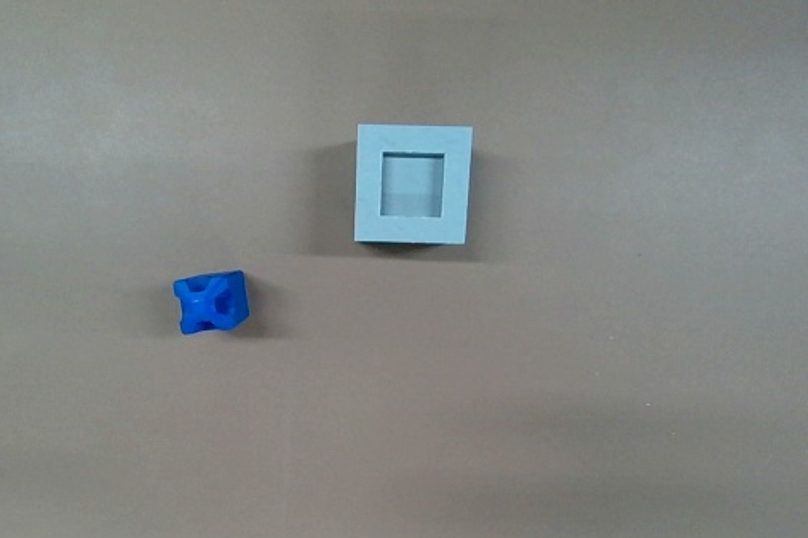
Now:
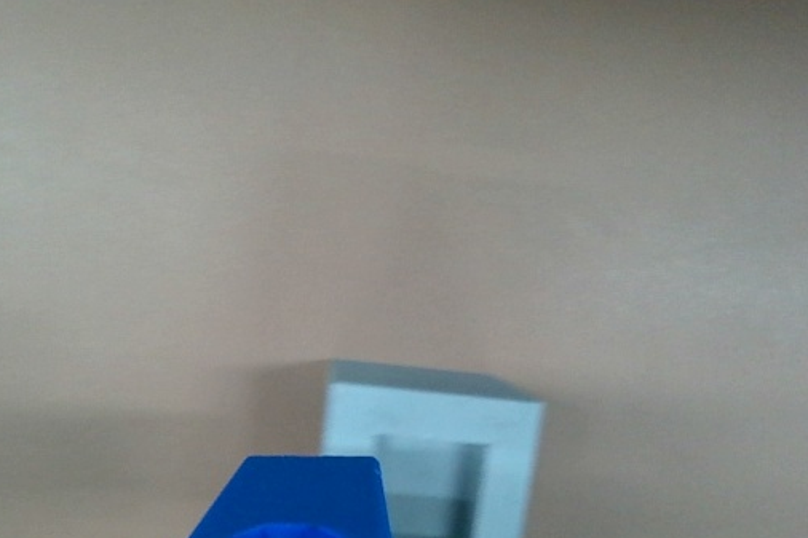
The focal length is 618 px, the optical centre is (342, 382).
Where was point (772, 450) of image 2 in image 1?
[641, 179]
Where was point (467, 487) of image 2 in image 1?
[436, 184]
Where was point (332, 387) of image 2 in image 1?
[358, 127]
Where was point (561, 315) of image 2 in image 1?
[496, 100]
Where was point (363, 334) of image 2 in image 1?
[376, 123]
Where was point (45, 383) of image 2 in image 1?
[194, 170]
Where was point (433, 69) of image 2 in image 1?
out of view
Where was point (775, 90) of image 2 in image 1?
out of view
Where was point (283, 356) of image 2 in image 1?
[330, 141]
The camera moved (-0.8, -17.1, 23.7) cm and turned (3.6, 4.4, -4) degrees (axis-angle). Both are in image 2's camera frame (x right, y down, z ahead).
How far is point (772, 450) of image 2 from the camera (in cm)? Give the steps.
Match in image 1: (641, 179)
Lens distortion: small
With the camera's turn undone = (641, 179) rotated by (-3.6, -4.4, 4) degrees = (591, 246)
Shift in y = 246 − 450 = -204 px
Pixels from centre = 246 − 382 = -136 px
Depth = (focal length × move down − pixels from centre × move ahead) ÷ shift = (618 × (-17.1) − (-136) × 23.7) ÷ (-204) = (-10567.8 − (-3223.2)) ÷ (-204) = -7344.6 ÷ (-204) = 36.0 cm
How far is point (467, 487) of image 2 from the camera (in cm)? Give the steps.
Match in image 1: (436, 184)
Lens distortion: small
With the camera's turn undone = (436, 184) rotated by (-3.6, -4.4, 4) degrees = (399, 233)
Shift in y = 233 − 487 = -254 px
Pixels from centre = 233 − 382 = -149 px
Depth = (focal length × move down − pixels from centre × move ahead) ÷ shift = (618 × (-17.1) − (-149) × 23.7) ÷ (-254) = (-10567.8 − (-3531.3)) ÷ (-254) = -7036.5 ÷ (-254) = 27.7 cm
